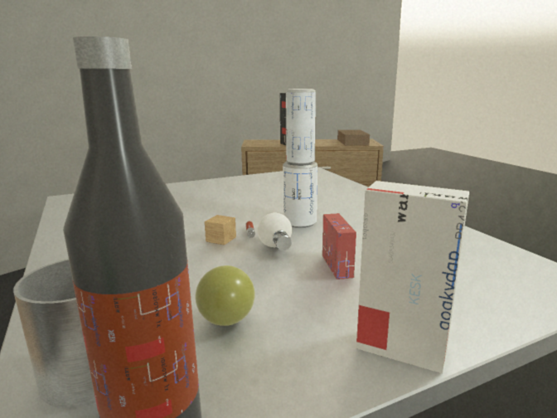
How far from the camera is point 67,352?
1.155 ft

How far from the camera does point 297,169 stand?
2.437 ft

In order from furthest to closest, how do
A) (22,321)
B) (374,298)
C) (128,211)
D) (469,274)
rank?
(469,274) → (374,298) → (22,321) → (128,211)

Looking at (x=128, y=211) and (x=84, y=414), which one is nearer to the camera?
(x=128, y=211)

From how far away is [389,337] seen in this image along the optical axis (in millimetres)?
411

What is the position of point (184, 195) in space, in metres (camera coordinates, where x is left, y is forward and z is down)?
(0.228, 1.004, -0.033)

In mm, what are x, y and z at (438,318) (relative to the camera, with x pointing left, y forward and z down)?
(-152, 380, 104)

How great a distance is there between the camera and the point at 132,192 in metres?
0.26

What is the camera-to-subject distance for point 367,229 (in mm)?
389

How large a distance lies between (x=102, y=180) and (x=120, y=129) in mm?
33

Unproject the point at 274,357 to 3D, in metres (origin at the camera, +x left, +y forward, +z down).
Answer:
(0.003, 0.425, 0.156)

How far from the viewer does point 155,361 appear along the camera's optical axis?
0.925 feet

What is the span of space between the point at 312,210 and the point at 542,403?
1.29 meters

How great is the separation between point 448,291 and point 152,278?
0.856ft

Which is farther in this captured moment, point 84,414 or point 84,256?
point 84,414

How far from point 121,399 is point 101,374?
0.073 ft

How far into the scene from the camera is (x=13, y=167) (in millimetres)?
2386

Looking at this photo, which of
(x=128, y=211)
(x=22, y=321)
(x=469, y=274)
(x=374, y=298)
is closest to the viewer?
(x=128, y=211)

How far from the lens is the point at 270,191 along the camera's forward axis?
40.60 inches

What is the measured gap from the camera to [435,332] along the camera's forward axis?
1.265 ft

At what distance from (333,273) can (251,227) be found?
0.21m

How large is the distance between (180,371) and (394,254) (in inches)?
8.41
